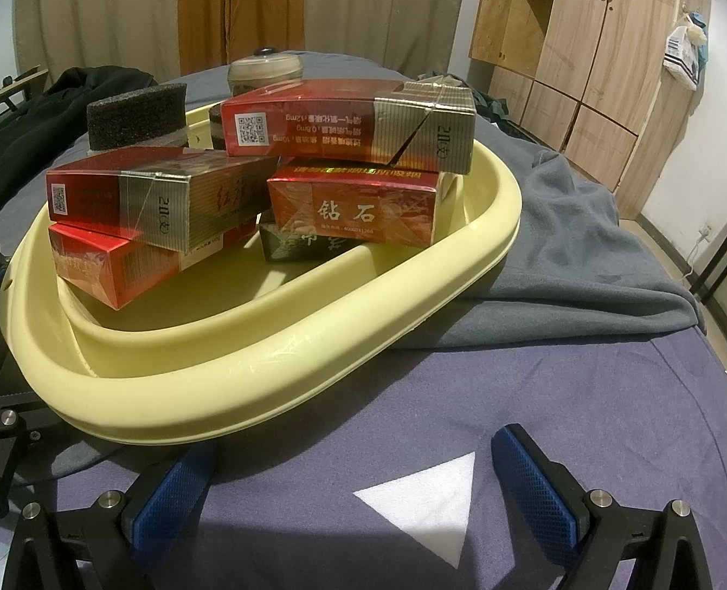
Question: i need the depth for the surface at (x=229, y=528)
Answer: 7.8cm

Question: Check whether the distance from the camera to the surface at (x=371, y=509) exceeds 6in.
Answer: no

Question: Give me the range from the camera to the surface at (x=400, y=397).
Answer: 11.8cm

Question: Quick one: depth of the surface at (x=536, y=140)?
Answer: 154.4cm

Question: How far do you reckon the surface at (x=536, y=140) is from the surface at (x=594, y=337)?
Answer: 186.5cm

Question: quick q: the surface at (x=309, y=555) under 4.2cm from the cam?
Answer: no

